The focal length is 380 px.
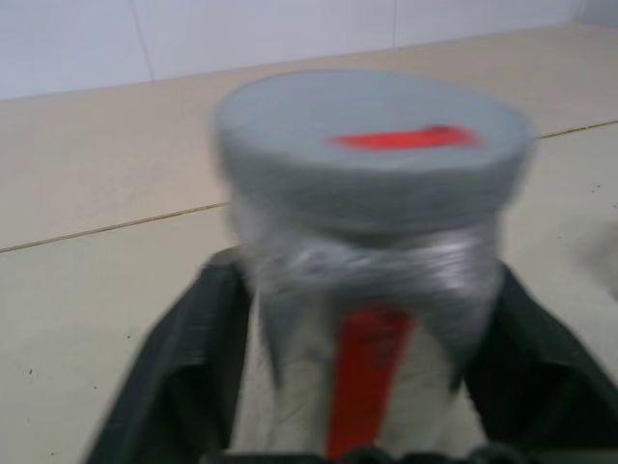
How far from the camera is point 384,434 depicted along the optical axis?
0.07m

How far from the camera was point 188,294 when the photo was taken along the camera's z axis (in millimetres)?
71

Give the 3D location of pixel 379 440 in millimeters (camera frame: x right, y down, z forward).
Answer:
(13, 39, 71)

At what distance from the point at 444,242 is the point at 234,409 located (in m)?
0.05

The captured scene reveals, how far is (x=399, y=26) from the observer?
2.136ft

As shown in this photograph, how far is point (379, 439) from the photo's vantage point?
7.1 cm

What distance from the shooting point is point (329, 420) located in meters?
0.07

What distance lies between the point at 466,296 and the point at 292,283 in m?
0.03

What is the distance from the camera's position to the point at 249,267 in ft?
0.21

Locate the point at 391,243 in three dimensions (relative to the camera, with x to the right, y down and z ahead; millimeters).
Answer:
(12, 1, 57)

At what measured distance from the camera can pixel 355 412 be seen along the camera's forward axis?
0.221ft

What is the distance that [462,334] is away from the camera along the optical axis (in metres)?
0.06

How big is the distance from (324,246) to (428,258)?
0.01 meters

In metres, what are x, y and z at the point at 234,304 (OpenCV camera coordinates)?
(-0.014, 0.013, 0.070)

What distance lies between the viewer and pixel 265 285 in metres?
0.06
